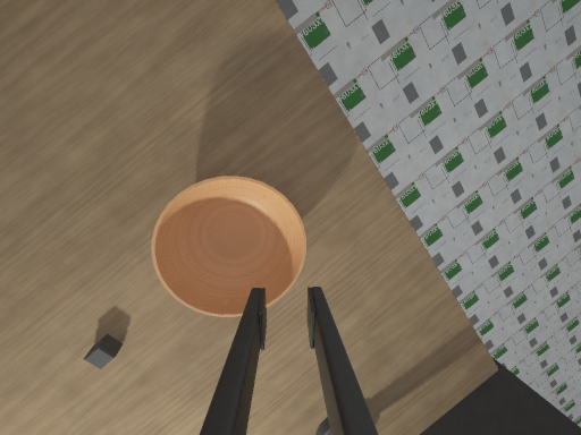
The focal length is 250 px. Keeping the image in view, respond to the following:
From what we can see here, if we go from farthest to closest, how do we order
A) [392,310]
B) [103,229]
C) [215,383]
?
[392,310] → [215,383] → [103,229]

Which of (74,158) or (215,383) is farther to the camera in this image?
(215,383)

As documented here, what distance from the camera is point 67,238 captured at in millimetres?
265

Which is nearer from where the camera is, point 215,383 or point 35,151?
point 35,151

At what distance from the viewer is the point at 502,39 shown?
1.04 meters

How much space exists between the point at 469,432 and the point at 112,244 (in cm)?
64.3

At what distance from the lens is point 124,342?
1.009 ft

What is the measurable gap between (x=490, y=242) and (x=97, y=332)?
5.421 ft

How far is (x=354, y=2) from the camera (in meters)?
0.89

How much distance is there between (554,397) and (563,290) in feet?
3.10

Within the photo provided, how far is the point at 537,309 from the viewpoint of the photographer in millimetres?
1531

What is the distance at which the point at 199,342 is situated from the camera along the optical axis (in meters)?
0.33

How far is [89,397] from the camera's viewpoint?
31.6cm

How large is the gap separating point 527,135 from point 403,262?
136.0 cm

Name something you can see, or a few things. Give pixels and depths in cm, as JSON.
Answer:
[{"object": "block", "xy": [103, 351], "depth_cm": 28.1}, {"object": "bowl", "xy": [228, 245], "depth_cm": 30.0}]

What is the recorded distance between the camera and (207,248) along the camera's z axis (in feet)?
0.96

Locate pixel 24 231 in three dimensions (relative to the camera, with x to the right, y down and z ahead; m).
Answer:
(-0.276, 0.015, 0.256)

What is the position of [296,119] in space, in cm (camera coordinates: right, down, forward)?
(0.7, -11.3, 28.3)
